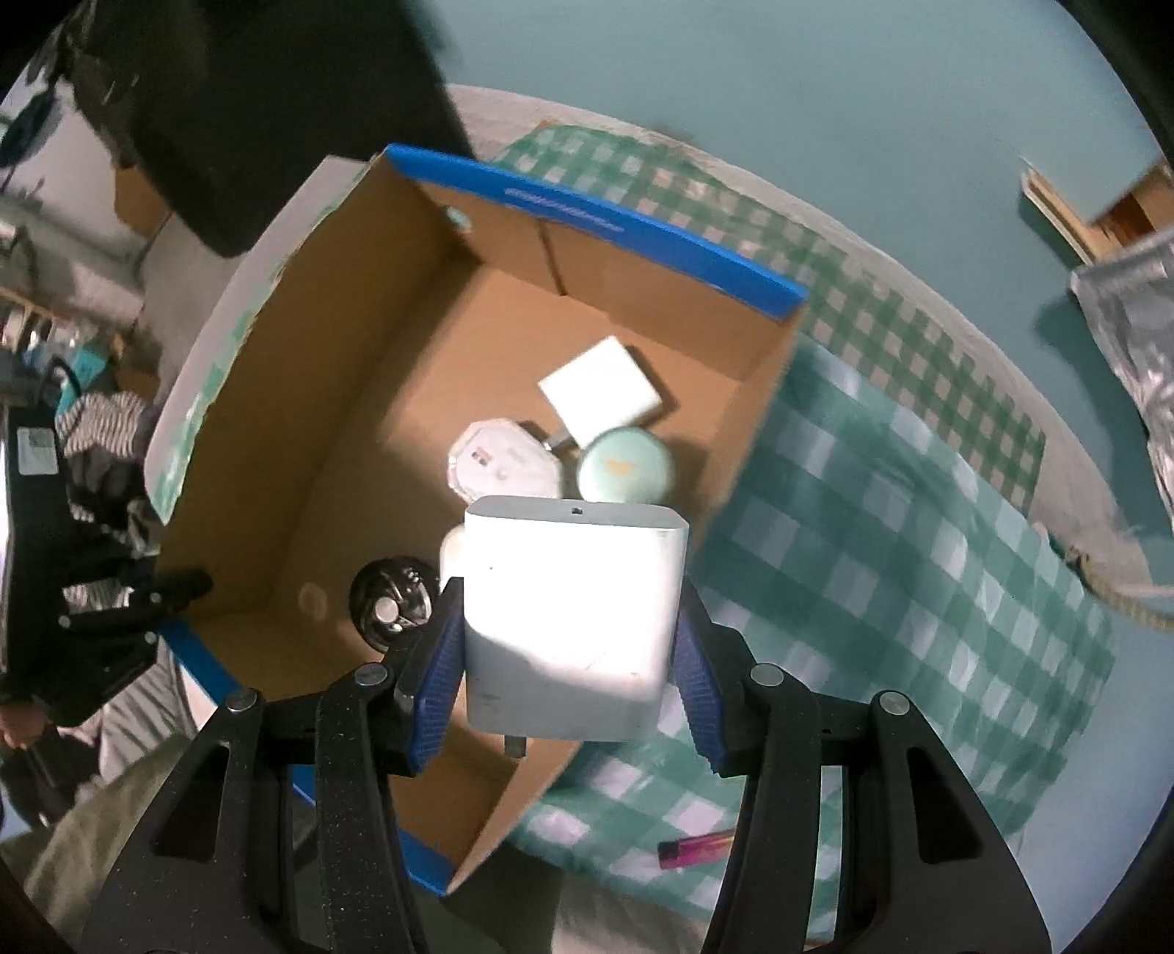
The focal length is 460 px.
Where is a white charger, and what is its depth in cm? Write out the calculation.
Location: (572, 588)
Opposite edges: (464, 613), (674, 626)
Apparent span = √((674 - 464)² + (626 - 613)²) = 210 px
Physical span ≈ 4.9 cm
Depth = focal length × physical span / apparent span = 460 × 4.9 / 210 = 10.7 cm
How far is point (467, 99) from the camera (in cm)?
71.1
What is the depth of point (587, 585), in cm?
9.7
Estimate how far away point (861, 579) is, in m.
0.231
